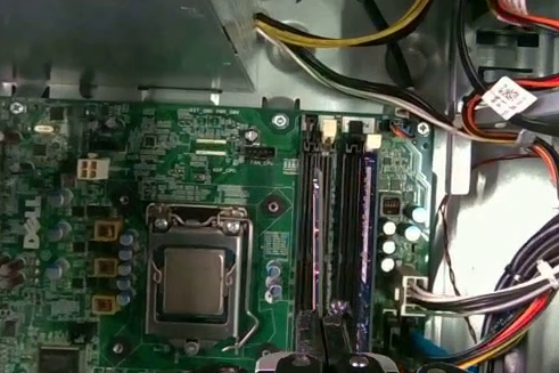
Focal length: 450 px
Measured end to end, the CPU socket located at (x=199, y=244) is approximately 0.07 meters.
